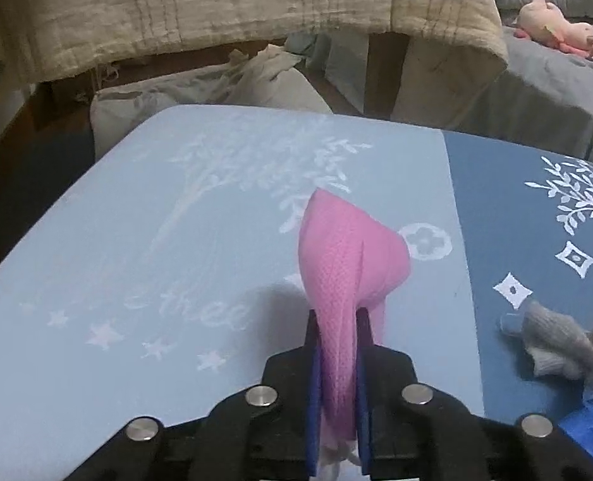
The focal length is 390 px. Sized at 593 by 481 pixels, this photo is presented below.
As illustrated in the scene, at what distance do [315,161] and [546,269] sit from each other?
0.17 metres

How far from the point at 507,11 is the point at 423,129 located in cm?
139.1

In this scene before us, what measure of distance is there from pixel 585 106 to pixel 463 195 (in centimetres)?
62.2

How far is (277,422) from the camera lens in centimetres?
7.3

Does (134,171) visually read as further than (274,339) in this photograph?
Yes

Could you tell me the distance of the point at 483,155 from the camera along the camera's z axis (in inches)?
11.20

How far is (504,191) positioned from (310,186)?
5.52 inches

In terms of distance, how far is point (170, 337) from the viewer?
16.9 cm

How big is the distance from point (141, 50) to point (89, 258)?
35.1 centimetres

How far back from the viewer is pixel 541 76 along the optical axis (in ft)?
2.26

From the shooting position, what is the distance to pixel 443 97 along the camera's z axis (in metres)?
0.57

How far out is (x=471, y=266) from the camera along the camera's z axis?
0.20m

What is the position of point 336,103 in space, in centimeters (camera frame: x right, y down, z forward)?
(16.5, -59.8, 161.0)

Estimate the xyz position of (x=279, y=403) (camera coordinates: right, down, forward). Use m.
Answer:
(-0.004, 0.034, 0.075)

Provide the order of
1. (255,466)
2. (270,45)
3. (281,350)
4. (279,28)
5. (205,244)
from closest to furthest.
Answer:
(255,466) → (281,350) → (205,244) → (279,28) → (270,45)

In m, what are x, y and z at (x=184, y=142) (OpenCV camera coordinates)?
(-0.092, -0.079, 0.300)

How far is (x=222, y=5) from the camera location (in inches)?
16.67

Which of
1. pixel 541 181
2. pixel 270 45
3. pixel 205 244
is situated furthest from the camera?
pixel 270 45

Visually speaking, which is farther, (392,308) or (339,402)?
(392,308)

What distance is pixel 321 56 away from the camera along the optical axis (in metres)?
1.78

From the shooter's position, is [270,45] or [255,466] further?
[270,45]

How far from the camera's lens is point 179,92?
163.3 cm

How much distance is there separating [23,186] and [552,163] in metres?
1.50
